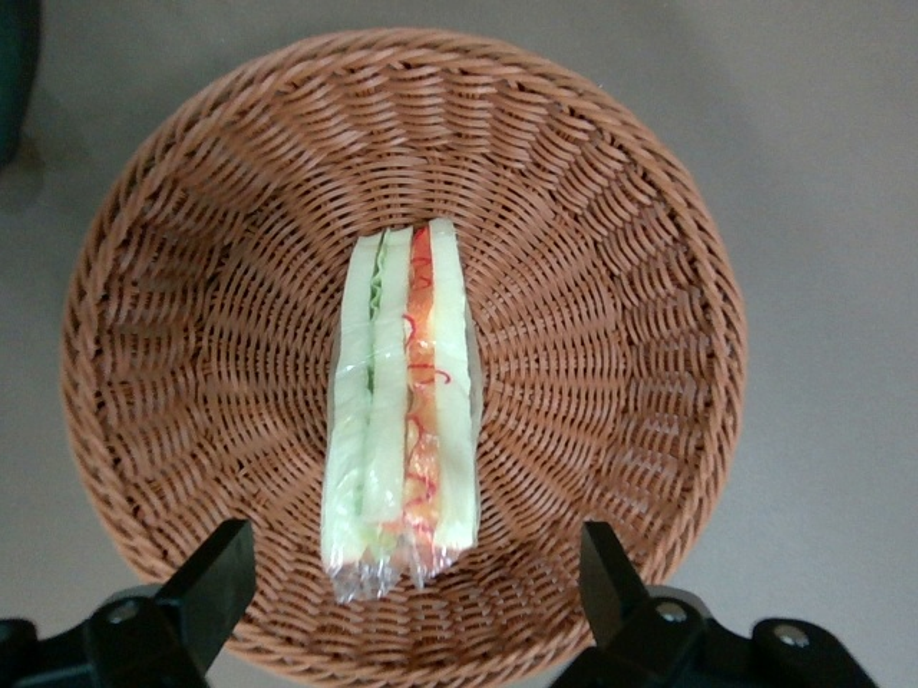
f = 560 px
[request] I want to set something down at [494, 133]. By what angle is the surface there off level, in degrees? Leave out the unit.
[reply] 61
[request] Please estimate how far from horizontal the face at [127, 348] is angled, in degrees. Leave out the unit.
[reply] 59
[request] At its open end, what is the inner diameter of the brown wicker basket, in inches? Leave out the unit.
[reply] 10.7
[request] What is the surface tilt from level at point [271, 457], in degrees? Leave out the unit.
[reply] 2
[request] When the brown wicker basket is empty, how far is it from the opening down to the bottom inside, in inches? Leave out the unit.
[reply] 1.8
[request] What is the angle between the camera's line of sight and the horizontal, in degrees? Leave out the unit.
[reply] 83
